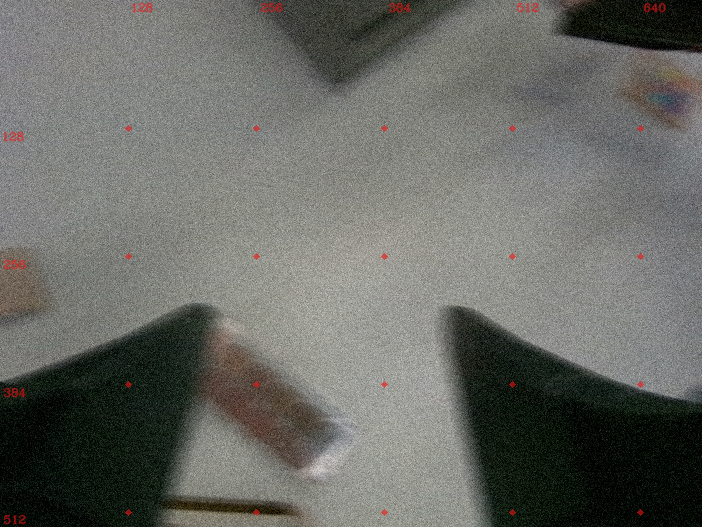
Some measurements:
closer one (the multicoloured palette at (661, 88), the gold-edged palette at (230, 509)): gold-edged palette
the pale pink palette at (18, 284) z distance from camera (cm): 28
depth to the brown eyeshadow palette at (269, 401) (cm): 30
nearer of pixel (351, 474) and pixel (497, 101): pixel (351, 474)
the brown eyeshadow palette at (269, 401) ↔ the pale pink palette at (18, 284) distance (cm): 18
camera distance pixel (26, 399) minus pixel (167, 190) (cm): -25
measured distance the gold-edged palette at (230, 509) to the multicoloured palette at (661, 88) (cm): 56
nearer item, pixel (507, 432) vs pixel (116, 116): pixel (507, 432)
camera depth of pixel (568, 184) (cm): 40
